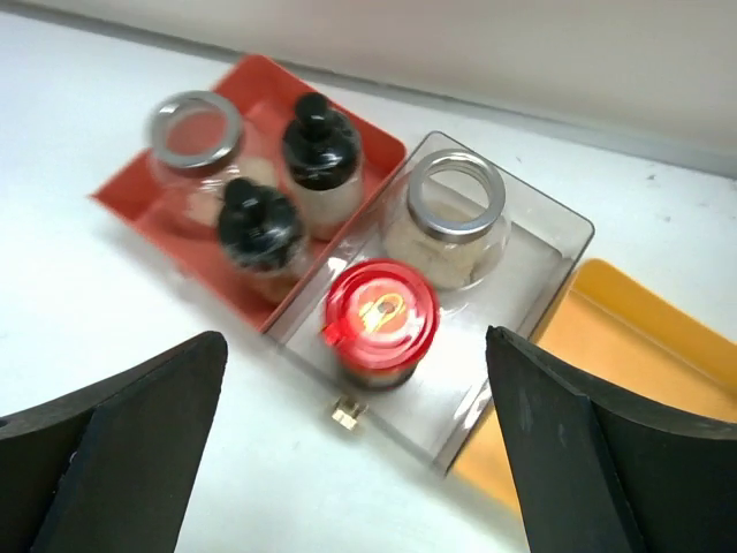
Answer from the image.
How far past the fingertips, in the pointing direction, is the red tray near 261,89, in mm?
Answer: 349
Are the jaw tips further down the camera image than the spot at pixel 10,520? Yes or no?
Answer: No.
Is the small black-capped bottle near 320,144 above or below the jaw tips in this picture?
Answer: Above.
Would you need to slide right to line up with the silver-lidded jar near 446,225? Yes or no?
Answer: Yes.
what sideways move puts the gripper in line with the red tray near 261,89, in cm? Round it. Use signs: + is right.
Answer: -10
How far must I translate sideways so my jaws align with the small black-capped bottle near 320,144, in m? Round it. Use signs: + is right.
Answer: -0.03
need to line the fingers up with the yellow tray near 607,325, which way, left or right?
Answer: right
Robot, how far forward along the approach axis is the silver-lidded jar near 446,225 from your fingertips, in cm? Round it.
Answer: 15
